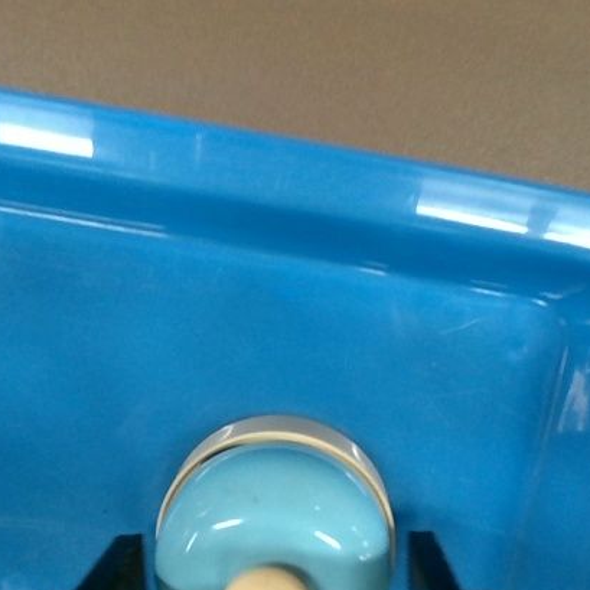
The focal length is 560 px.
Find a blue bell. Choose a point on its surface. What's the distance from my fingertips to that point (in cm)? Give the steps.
Where the fingertips would meet: pixel (275, 551), depth ≈ 16.4 cm
Blue bell: pixel (276, 557), depth ≈ 12.0 cm
Ahead = object depth - fingertip depth = 12.0 - 16.4 = -4.4 cm
Right of the fingertips ≈ 0.3 cm
Down from the fingertips ≈ -1.5 cm
Straight-line distance = √(ahead² + right² + down²) = √((-4.4)² + 0.3² + (-1.5)²) = 4.7 cm
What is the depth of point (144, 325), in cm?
14.9
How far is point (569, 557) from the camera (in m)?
0.142
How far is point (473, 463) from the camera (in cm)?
15.5
